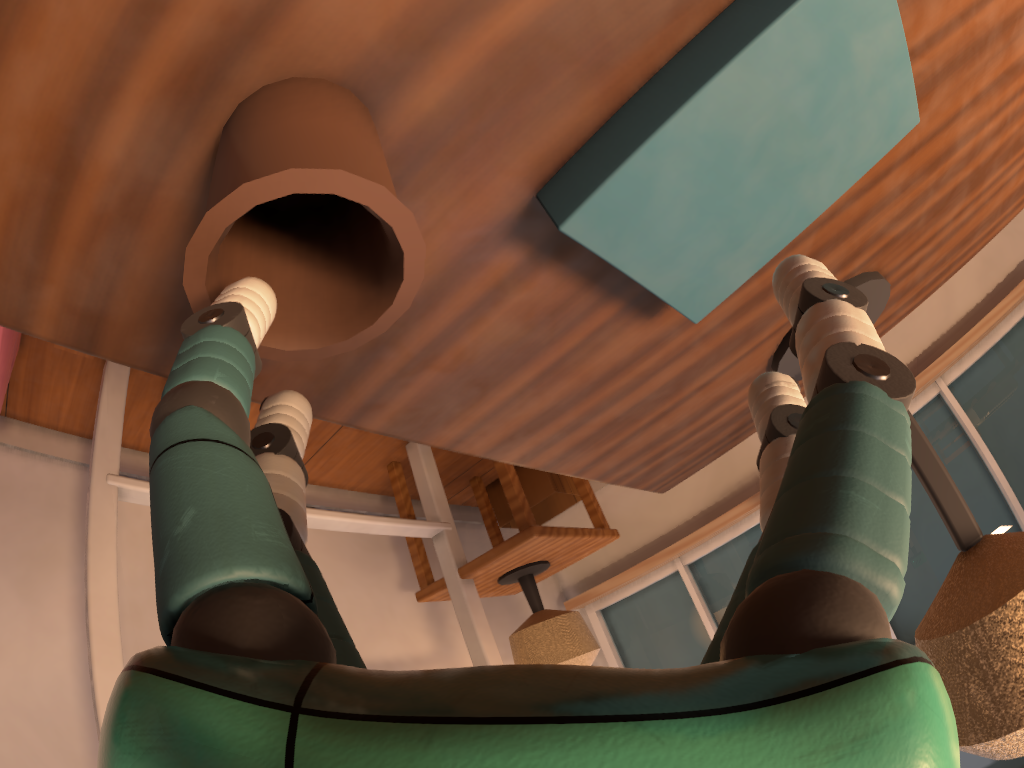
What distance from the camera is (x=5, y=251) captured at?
0.15m

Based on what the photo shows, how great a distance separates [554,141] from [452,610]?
213.6 centimetres

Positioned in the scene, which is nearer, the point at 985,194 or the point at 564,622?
the point at 985,194

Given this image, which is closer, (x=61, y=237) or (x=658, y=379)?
(x=61, y=237)

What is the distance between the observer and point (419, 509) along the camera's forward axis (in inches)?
89.76

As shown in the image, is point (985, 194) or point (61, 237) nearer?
point (61, 237)

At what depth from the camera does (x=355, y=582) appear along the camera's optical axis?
177.6 centimetres

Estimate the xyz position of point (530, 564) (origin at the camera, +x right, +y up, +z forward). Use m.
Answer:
(0.063, -0.612, 1.676)

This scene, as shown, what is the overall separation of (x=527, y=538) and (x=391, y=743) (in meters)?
1.49

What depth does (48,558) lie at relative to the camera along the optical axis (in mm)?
945

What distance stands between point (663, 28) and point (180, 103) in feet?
0.69

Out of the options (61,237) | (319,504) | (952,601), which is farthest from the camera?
(319,504)

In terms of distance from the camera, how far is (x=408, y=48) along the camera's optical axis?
0.17 metres

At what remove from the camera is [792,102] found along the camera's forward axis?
20.9 centimetres

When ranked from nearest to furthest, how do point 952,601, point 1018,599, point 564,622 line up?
point 1018,599
point 952,601
point 564,622

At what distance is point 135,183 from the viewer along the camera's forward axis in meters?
0.17

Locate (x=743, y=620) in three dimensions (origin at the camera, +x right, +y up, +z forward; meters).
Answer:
(0.023, -0.024, 0.044)

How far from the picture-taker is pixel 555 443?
0.50 metres

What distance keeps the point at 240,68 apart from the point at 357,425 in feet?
0.85

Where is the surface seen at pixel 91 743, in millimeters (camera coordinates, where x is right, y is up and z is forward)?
(-1041, -890, 744)

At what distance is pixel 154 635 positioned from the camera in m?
1.08

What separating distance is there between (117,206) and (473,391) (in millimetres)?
266

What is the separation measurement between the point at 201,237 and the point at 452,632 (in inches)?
84.35
